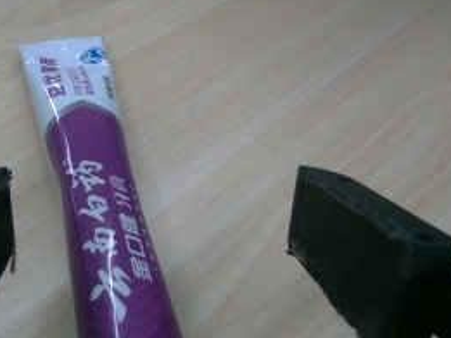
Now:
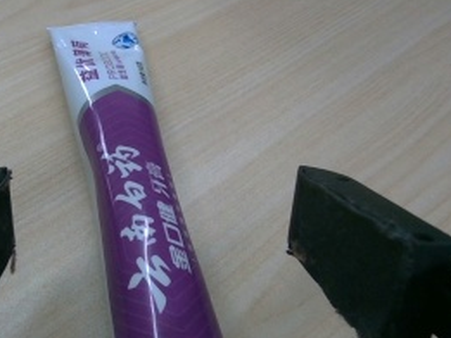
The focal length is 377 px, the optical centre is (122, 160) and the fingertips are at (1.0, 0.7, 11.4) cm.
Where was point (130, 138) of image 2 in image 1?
[94, 153]
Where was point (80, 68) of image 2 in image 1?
[47, 85]
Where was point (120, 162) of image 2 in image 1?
[83, 177]
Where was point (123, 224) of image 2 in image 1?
[86, 237]
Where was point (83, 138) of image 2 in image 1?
[50, 154]
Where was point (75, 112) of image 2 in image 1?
[42, 129]
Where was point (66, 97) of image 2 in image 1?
[35, 113]
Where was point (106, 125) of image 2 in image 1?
[71, 140]
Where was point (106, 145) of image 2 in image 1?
[71, 160]
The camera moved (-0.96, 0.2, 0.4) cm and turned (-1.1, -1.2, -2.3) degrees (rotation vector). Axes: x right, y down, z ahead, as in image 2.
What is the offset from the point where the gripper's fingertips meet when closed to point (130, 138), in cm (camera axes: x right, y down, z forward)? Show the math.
In image 1: (94, 153)
Lens distortion: small
With the camera's turn undone = (94, 153) rotated by (1.1, 1.2, 2.3) degrees = (102, 145)
Parallax in x = 102 - 130 = -28 px
Pixels from centre = 102 - 122 = -20 px
Depth = (focal length * move right - pixels from centre * move ahead) / parallax = (377 * (-0.96) - (-20) * 0.4) / (-28) = (-361.92 - (-8)) / (-28) = -353.92 / (-28) = 12.6 cm
Right of the camera = (x - centre x) * depth / focal length = (130 - 122) * 12.6 / 377 = 0.3 cm
Down from the camera = (y - centre y) * depth / focal length = (138 - 160) * 12.6 / 377 = -0.7 cm
Offset = (right, down, depth) - fingertips = (0.3, -0.7, 12.6) - (1.0, 0.7, 11.4) = (-0.7, -1.4, 1.2) cm
Would closing now pinch that exact spot? no
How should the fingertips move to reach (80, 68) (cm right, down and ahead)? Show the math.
In image 1: (47, 85)
Lens distortion: small
With the camera's turn undone = (47, 85) rotated by (1.1, 1.2, 2.3) degrees = (58, 75)
Parallax in x = 58 - 80 = -22 px
Pixels from centre = 58 - 122 = -64 px
Depth = (focal length * move right - pixels from centre * move ahead) / parallax = (377 * (-0.96) - (-64) * 0.4) / (-22) = (-361.92 - (-25.6)) / (-22) = -336.32 / (-22) = 15.3 cm
Right of the camera = (x - centre x) * depth / focal length = (80 - 122) * 15.3 / 377 = -1.7 cm
Down from the camera = (y - centre y) * depth / focal length = (68 - 160) * 15.3 / 377 = -3.7 cm
Offset = (right, down, depth) - fingertips = (-1.7, -3.7, 15.3) - (1.0, 0.7, 11.4) = (-2.7, -4.4, 3.9) cm
Would closing now pinch that exact spot? no
